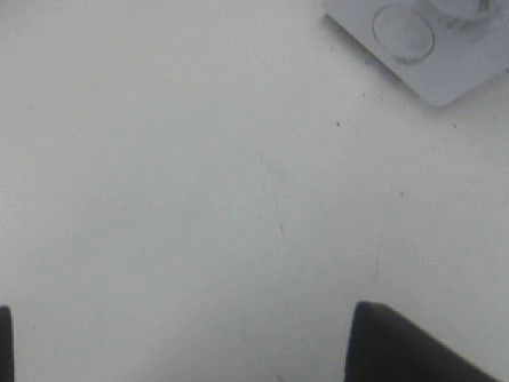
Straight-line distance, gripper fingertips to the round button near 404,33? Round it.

0.26 m

